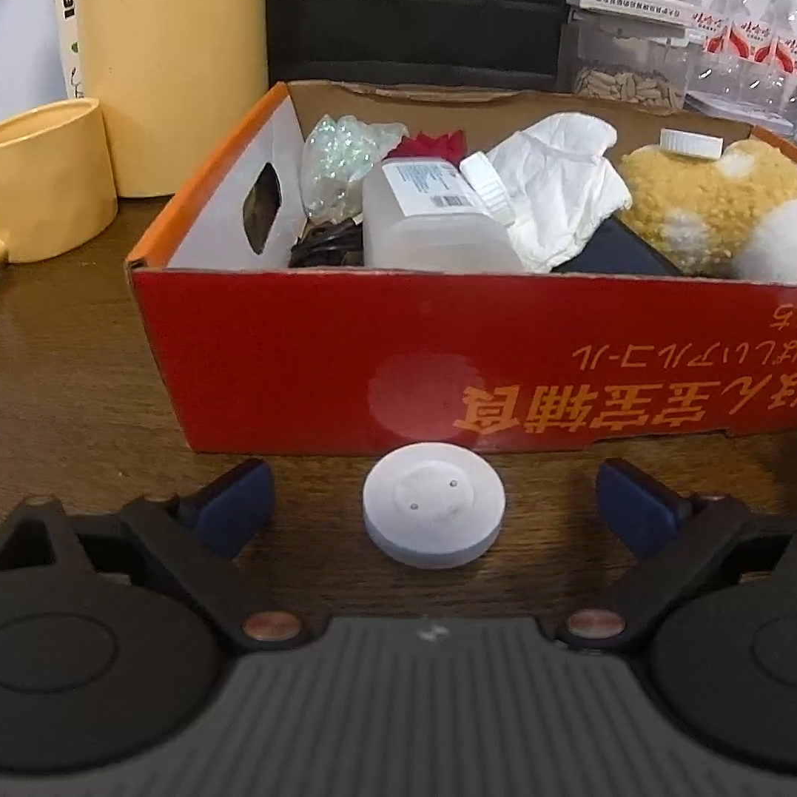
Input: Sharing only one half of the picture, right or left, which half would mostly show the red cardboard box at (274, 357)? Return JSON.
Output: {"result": "left"}
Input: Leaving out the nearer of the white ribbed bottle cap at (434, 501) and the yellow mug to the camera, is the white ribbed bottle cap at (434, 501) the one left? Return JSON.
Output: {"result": "no"}
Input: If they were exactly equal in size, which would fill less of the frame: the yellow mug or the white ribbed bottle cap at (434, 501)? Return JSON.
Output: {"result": "the yellow mug"}
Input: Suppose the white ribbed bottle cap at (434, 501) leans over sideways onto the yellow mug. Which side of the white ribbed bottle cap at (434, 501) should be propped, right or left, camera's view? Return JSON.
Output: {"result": "left"}
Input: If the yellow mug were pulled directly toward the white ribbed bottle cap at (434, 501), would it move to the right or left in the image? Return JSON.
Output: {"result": "right"}
